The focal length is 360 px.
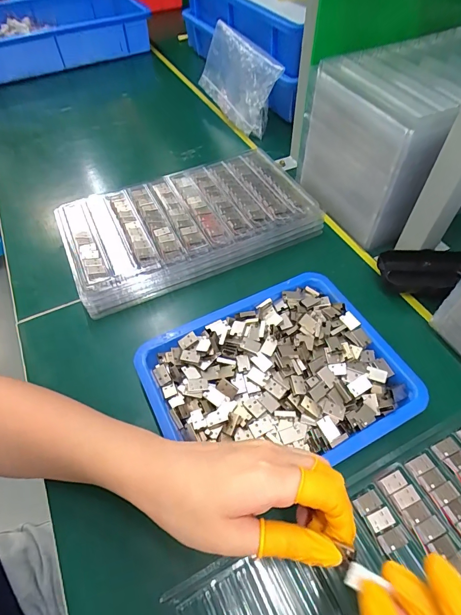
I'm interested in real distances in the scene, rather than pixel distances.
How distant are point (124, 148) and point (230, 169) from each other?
290mm

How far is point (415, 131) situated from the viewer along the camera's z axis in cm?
33.2

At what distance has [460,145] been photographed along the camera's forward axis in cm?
31.6

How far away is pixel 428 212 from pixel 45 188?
70.7 centimetres

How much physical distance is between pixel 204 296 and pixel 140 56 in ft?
2.472

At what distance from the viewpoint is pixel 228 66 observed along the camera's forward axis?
2.017ft

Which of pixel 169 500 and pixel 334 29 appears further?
pixel 334 29

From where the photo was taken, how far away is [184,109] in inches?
28.74

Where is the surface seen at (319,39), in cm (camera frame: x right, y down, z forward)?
(10.4, -31.4, 42.5)

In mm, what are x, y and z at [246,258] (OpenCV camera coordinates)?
(18, -58, 432)

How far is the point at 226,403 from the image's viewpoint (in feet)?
1.033

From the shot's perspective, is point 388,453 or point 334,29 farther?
point 334,29

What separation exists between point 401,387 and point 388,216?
0.637ft

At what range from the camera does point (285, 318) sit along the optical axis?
36.0cm

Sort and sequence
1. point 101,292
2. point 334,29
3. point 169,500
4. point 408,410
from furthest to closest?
point 334,29 → point 101,292 → point 408,410 → point 169,500

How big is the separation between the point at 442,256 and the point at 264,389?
26.5cm

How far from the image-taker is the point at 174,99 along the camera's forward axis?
716 millimetres

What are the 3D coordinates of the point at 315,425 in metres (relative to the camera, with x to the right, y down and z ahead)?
(0.071, 0.098, 0.302)

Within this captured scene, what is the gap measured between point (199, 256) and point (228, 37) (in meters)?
0.398

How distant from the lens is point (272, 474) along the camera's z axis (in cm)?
20.4

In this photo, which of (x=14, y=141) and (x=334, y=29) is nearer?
(x=334, y=29)

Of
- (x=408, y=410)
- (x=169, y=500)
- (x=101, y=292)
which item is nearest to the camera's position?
(x=169, y=500)

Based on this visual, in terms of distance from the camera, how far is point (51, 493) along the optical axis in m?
0.279
